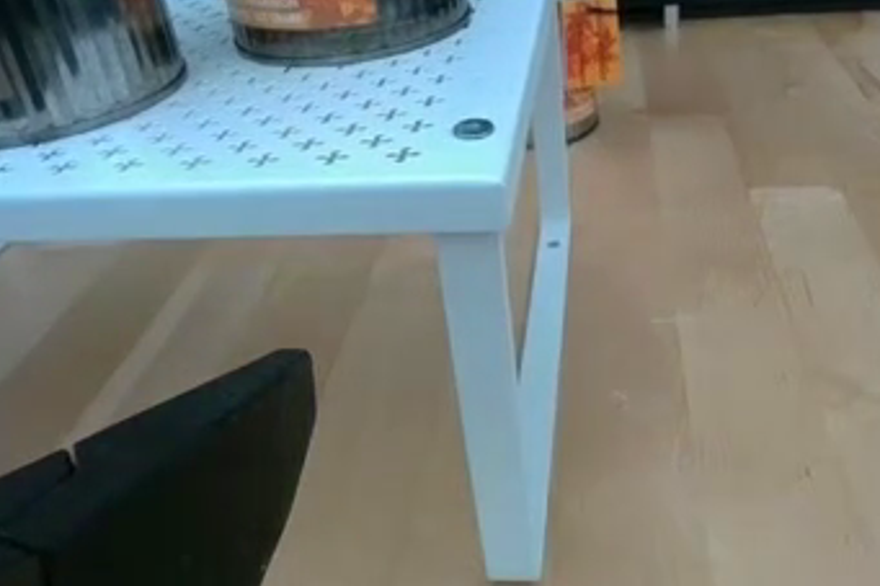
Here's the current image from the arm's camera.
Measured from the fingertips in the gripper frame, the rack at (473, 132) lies 24 millimeters to the left, 14 millimeters up and 93 millimeters forward.
